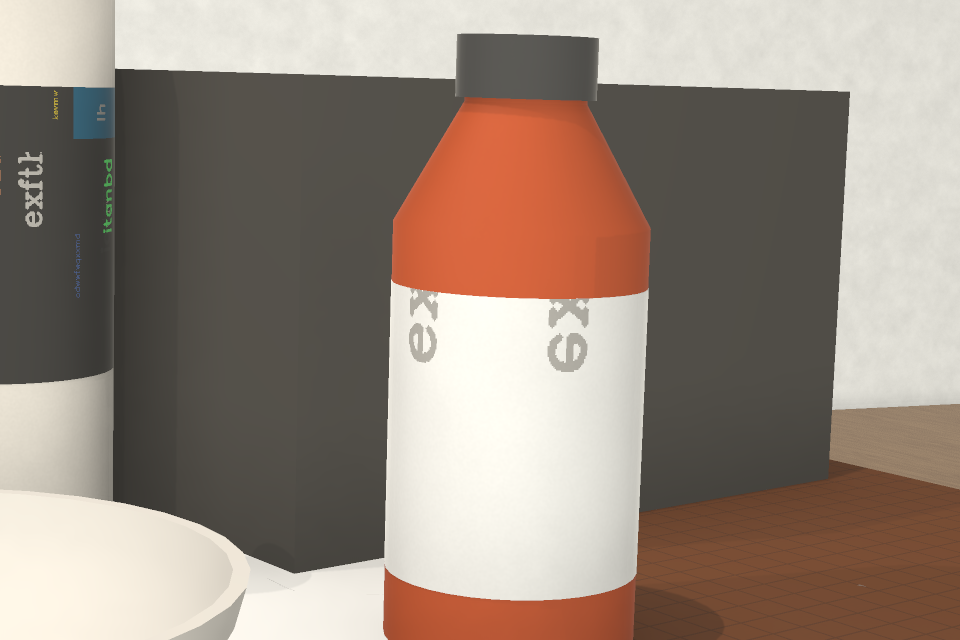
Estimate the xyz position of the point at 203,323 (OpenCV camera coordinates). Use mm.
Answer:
(-71, 1, 466)

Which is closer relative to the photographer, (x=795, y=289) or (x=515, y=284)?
(x=515, y=284)

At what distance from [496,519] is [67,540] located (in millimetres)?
85

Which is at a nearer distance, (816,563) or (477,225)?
(477,225)

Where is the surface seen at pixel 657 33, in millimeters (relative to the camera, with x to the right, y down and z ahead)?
(430, -694, 4402)

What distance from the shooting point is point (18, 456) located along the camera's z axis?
463 millimetres

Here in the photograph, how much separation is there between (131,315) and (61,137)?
58mm

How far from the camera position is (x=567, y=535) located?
1.217ft

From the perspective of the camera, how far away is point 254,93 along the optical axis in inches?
17.37

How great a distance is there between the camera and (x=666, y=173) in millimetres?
506

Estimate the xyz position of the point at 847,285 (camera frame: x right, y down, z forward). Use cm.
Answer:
(95.1, -8.9, 470.6)

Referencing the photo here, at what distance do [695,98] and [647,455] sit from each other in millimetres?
101

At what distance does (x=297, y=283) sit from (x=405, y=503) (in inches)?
2.97

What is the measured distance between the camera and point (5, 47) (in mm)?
449

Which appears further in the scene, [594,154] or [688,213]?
[688,213]

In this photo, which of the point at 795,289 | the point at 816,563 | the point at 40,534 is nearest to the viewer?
the point at 40,534

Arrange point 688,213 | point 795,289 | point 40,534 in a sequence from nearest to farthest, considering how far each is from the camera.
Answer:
point 40,534, point 688,213, point 795,289

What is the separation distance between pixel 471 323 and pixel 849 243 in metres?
4.435

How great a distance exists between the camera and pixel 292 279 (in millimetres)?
433

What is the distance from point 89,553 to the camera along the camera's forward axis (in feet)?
1.170

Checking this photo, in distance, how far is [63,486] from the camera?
471 millimetres

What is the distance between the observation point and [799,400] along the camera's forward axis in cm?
55.4

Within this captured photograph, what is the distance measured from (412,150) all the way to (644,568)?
119 mm
